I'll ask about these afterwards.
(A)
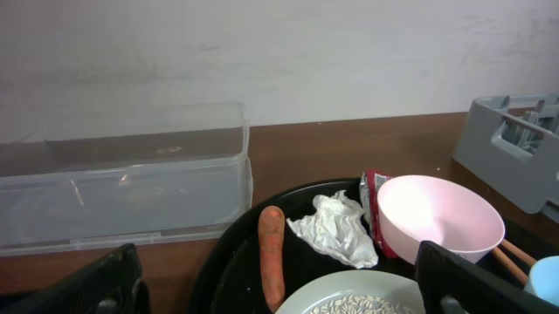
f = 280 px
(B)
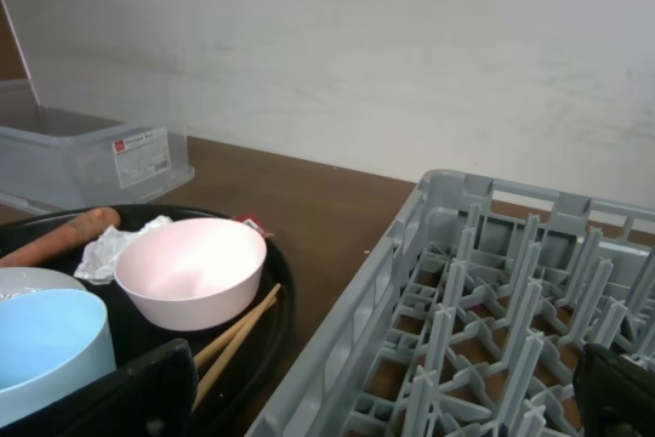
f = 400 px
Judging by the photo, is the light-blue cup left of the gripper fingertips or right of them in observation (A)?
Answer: right
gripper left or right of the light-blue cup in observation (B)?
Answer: right
